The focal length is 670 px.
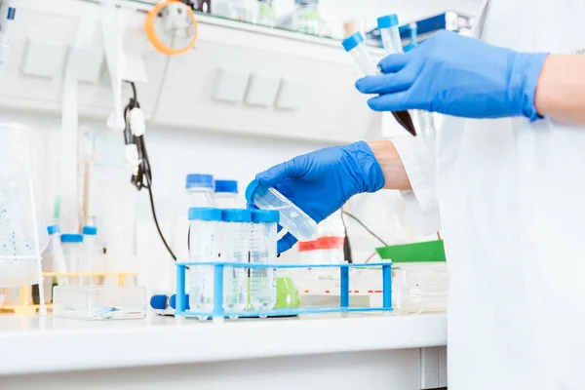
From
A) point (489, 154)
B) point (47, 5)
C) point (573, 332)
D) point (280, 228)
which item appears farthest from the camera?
point (47, 5)

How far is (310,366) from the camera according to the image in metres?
0.92

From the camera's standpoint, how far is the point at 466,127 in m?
1.11

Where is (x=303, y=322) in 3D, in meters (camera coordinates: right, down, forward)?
(0.01, 0.17, 0.89)

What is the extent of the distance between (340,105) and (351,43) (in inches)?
37.0

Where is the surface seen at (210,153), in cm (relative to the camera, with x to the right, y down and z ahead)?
(-23, -12, 192)

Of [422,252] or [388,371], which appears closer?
[388,371]

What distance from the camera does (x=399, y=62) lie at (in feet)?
3.41

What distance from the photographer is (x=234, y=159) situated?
1.96 metres

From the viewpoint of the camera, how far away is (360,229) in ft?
6.43

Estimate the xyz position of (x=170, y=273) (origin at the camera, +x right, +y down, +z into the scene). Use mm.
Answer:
(-316, 203, 1745)

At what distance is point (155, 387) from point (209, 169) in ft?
3.76

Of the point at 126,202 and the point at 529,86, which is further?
the point at 126,202

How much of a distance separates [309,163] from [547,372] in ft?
1.81

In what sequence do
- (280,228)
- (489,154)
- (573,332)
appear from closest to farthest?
(573,332) < (489,154) < (280,228)

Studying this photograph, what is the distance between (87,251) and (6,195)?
0.34 metres

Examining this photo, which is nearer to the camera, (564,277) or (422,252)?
(564,277)

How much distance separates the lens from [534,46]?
1.04m

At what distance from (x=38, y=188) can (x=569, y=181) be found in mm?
1107

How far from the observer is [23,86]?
161cm

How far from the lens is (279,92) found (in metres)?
1.90

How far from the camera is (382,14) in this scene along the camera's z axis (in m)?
2.20

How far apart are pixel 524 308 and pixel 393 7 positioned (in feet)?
4.92
